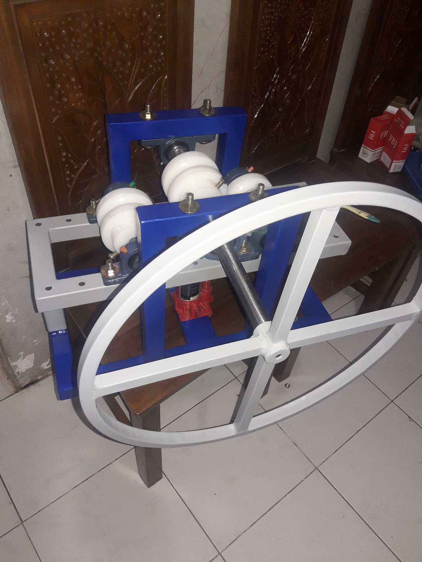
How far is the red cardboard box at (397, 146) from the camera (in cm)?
181.2
